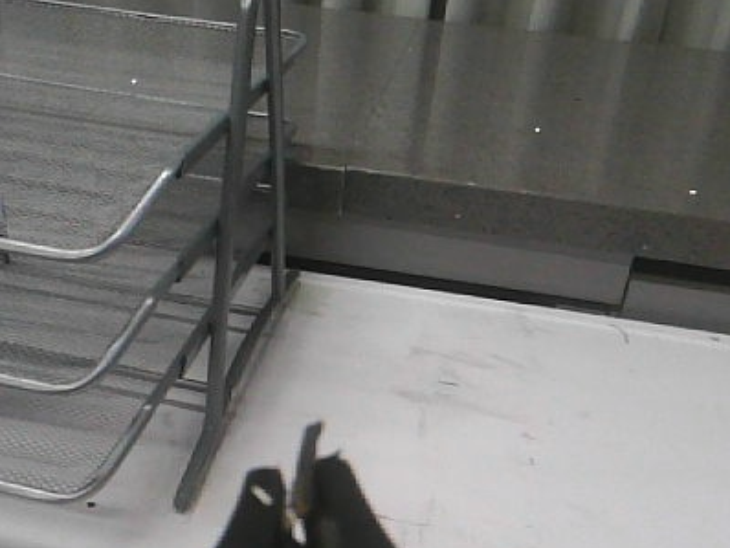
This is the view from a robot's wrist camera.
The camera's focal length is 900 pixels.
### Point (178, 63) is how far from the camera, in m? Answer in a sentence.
The image puts point (178, 63) at a depth of 0.653 m.

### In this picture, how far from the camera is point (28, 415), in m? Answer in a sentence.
The image puts point (28, 415) at a depth of 0.522 m.

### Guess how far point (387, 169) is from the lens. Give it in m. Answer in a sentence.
Measured from the camera, point (387, 169) is 0.697 m away.

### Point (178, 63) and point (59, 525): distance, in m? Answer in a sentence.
Going straight from point (178, 63) to point (59, 525) covers 0.346 m.

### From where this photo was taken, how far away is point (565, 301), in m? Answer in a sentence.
The depth of point (565, 301) is 0.731 m.

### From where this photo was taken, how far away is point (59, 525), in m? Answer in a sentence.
Point (59, 525) is at a depth of 0.456 m.

